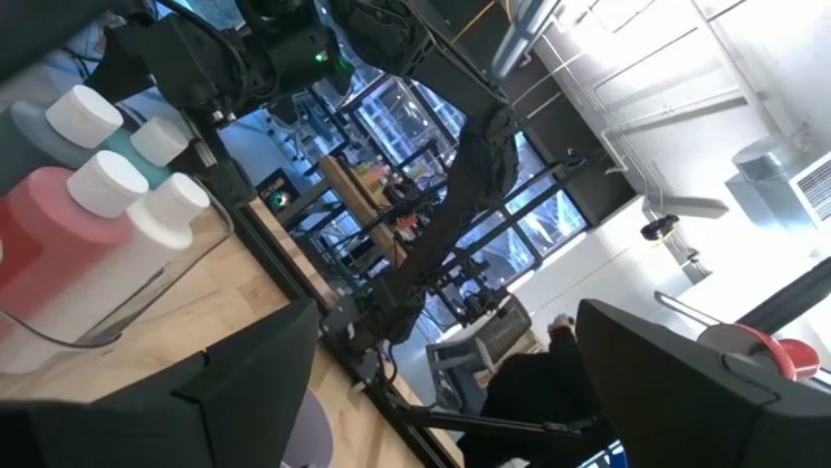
[request] Give me the position of the bottle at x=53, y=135, taking the gripper's closed fingertip point as the reference, in centimeters along the camera axes (x forward, y left, z up).
[reply] 11.3, 20.5, 7.4
